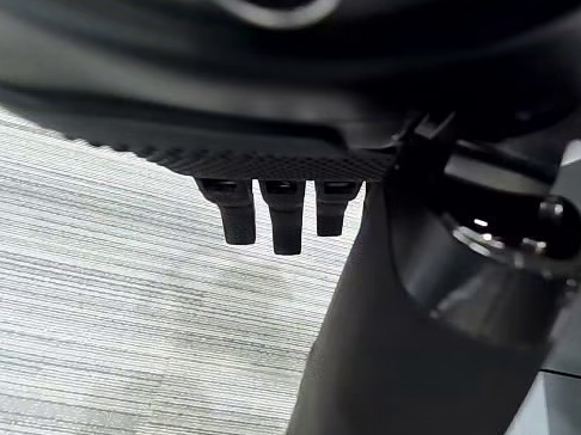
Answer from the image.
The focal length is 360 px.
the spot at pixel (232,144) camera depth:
7.5 cm
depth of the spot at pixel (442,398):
7.7 cm
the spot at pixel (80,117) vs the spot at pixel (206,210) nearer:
the spot at pixel (80,117)
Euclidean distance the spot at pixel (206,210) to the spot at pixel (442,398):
60.8 cm
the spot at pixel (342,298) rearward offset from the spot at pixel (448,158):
2.7 cm
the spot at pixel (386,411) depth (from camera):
8.6 cm
